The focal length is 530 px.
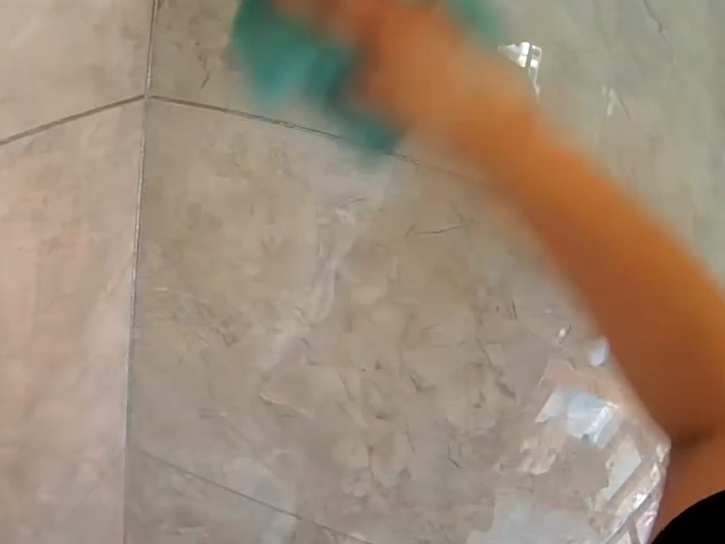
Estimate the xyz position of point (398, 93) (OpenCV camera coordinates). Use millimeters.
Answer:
(28, -109, 314)

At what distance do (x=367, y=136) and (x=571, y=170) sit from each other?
5.52 inches

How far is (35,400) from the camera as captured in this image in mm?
314

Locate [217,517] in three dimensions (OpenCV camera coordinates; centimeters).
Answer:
(-16.0, 29.2, 55.7)

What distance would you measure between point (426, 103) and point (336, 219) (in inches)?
4.65

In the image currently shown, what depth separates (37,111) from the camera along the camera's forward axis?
243 millimetres

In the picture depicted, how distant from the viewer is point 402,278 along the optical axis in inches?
15.78

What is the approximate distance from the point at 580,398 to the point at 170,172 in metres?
0.385

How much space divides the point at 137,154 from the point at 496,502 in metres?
0.456

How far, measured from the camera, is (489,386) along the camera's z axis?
16.79 inches

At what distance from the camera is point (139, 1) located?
0.315m

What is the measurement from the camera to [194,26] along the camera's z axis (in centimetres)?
34.1

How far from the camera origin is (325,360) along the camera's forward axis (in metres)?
0.441

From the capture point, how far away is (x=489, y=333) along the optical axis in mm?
408

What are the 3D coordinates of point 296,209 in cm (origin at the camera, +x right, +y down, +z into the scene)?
(-4.9, -4.7, 39.1)

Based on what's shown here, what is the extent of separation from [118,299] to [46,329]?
107 mm

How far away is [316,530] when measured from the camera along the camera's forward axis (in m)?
0.535
